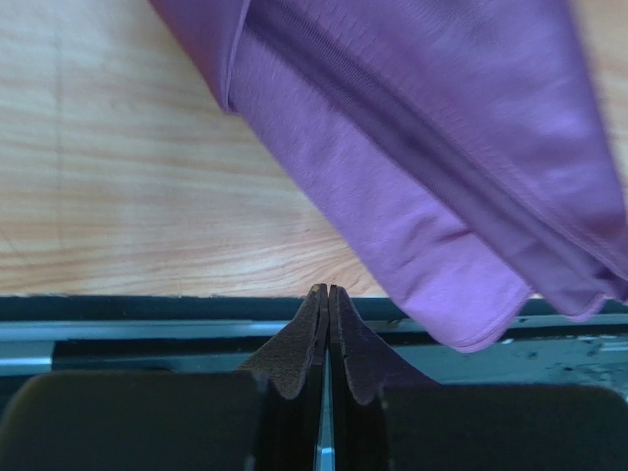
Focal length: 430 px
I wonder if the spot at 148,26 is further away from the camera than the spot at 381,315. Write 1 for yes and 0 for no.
0

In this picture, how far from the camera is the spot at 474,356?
roughly 10.8 inches

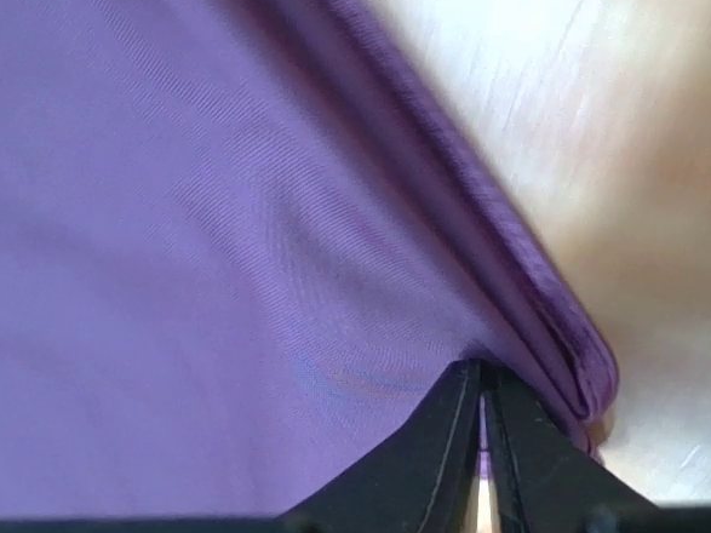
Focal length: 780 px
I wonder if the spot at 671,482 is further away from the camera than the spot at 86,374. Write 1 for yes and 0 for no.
0

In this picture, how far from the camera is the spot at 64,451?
roughly 9.9 inches

